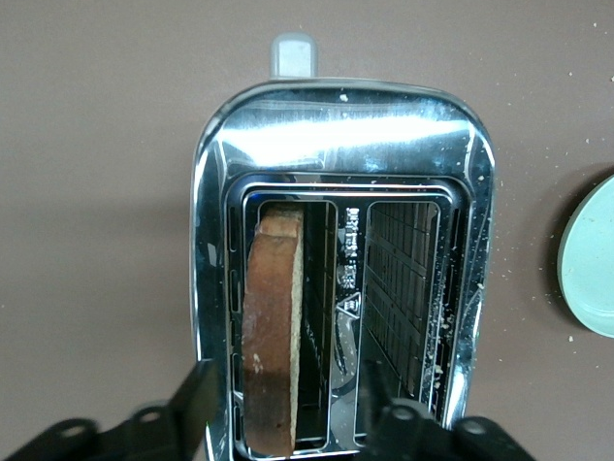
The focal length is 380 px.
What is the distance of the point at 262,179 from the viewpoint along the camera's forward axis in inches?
6.70

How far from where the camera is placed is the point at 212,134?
0.17 metres

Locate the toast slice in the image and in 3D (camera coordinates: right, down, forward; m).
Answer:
(273, 327), at (-0.012, 0.036, 0.138)

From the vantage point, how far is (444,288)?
193 mm

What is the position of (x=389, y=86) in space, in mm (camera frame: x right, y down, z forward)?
(38, -66, 172)

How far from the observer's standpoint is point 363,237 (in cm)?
18.3

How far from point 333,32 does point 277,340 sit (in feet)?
0.95

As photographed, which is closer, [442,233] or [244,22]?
[442,233]

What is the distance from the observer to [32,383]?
36.5 cm

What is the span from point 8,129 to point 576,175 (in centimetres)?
53.8

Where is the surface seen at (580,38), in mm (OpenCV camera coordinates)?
(263, -185, 358)

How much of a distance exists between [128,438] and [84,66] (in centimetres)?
31.5

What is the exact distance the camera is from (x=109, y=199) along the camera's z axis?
33.8 centimetres

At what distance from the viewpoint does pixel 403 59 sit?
34.2 cm

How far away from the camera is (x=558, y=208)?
1.285 feet

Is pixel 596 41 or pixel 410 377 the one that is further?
pixel 596 41

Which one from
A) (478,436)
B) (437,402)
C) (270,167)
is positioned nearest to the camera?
(478,436)

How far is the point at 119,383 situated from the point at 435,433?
361 millimetres
